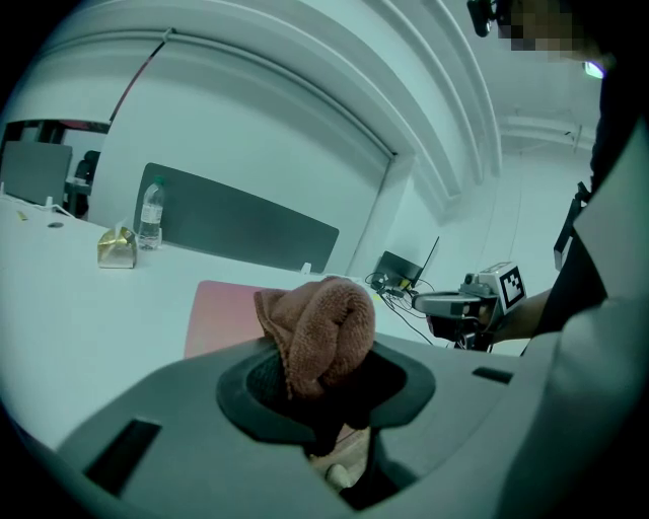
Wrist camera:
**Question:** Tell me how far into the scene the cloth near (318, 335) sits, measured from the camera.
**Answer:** Its depth is about 6.9 centimetres.

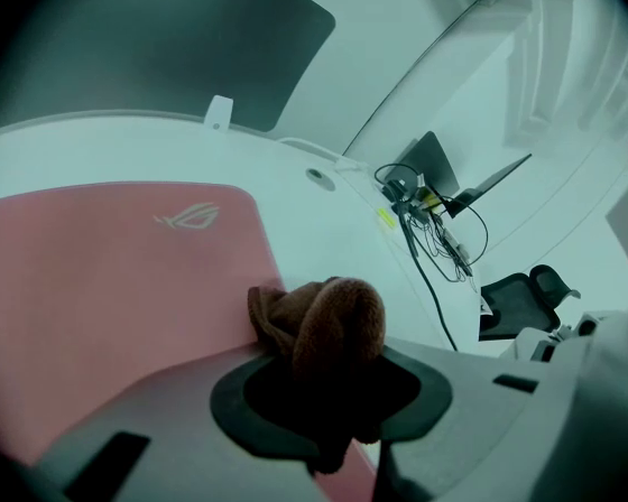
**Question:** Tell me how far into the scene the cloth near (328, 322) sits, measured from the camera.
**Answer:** Its depth is about 7.0 centimetres.

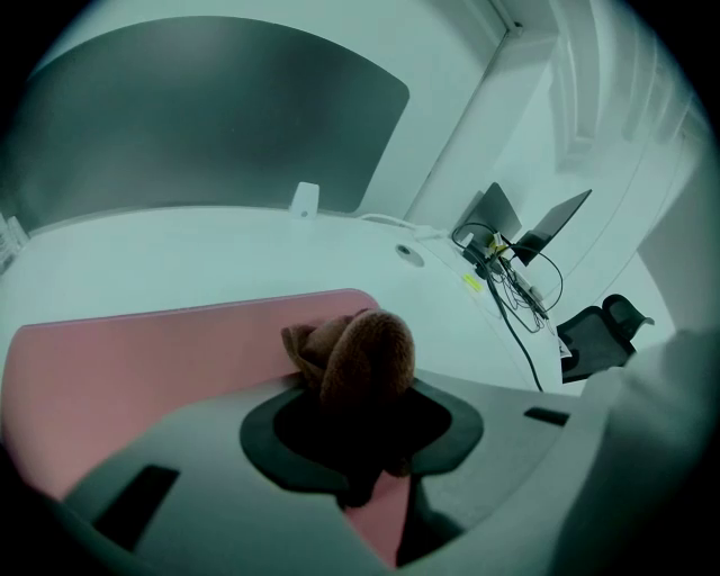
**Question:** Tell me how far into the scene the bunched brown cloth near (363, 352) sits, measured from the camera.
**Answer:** Its depth is about 7.0 centimetres.

